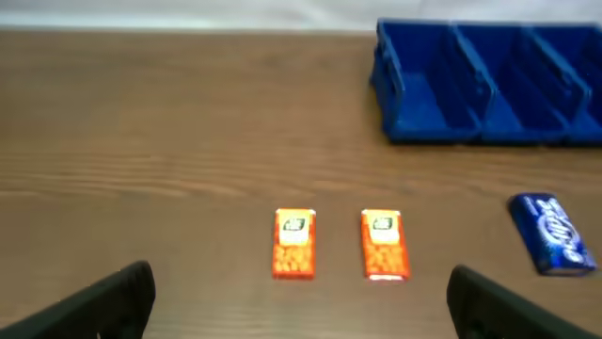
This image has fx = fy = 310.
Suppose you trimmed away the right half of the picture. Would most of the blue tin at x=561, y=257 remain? No.
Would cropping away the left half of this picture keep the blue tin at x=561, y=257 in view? Yes.
